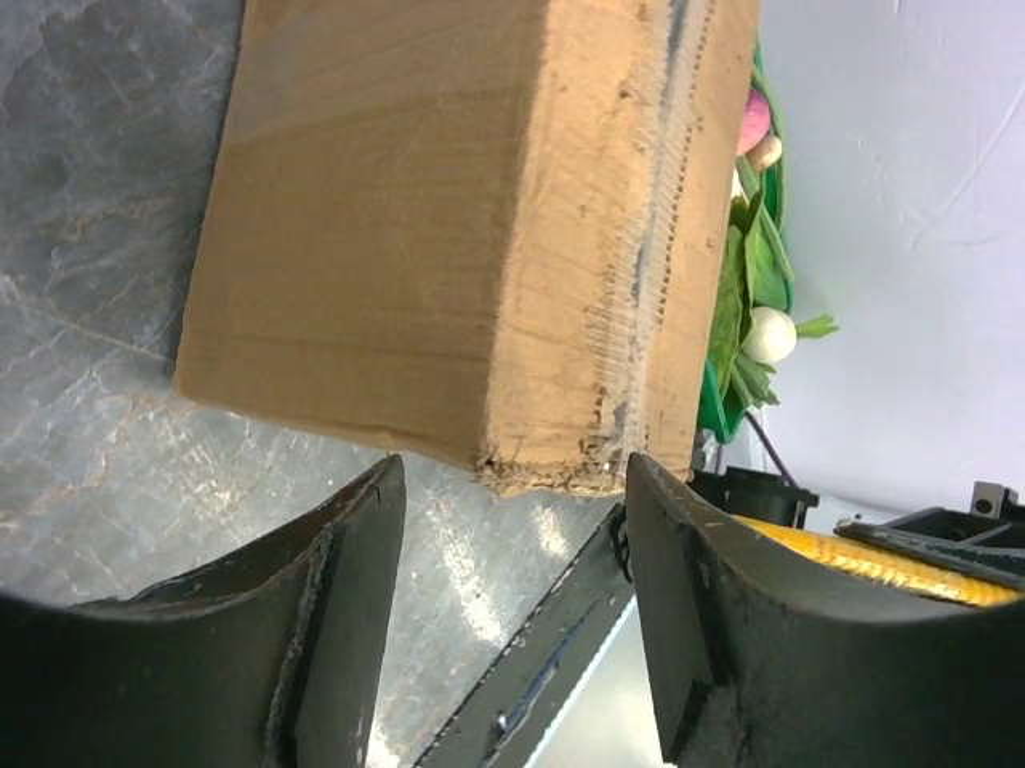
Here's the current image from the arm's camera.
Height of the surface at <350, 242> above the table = 4.5 inches
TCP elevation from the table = 7.7 inches
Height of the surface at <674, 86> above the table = 7.0 inches
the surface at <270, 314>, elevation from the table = 2.9 inches
